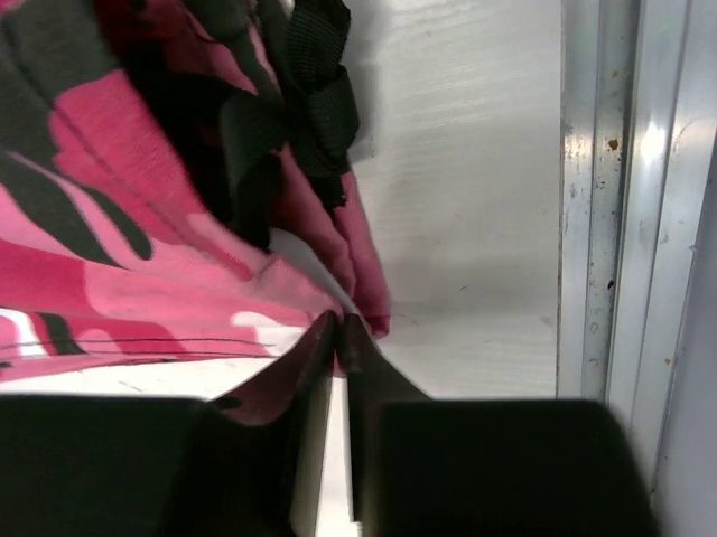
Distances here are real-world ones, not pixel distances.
Any idea how far the spot at 98,48 is from the spot at 297,336?
0.118 m

Any idea how far the spot at 413,270 is from the spot at 45,56?
0.118 m

Any idea how far the spot at 575,144 is from the spot at 459,517?
0.118 m

depth check: the spot at 98,48 beyond the spot at 459,517? Write 1 for yes and 0 for no.
1

i need the depth for the spot at 413,270
0.155 m

Let me know the depth of the spot at 616,388.
0.164 m

Out of the spot at 45,56 and the spot at 297,336, which is closer in?
the spot at 45,56

